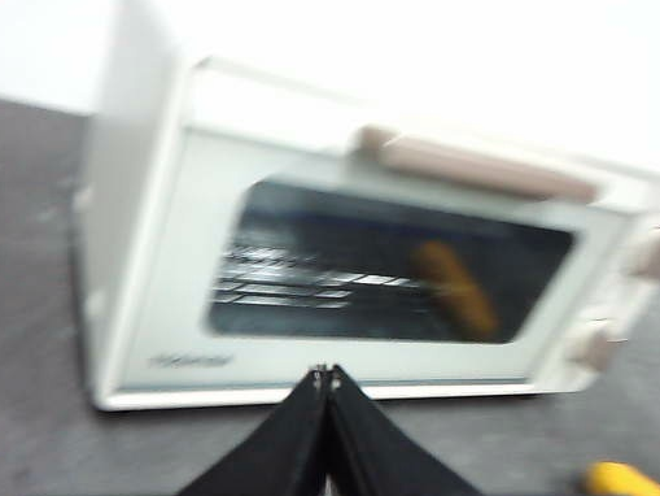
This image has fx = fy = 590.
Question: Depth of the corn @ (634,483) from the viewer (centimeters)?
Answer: 37.9 centimeters

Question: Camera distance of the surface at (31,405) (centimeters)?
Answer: 30.7 centimeters

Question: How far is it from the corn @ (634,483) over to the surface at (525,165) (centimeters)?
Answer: 24.0 centimeters

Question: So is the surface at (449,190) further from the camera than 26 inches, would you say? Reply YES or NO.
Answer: NO

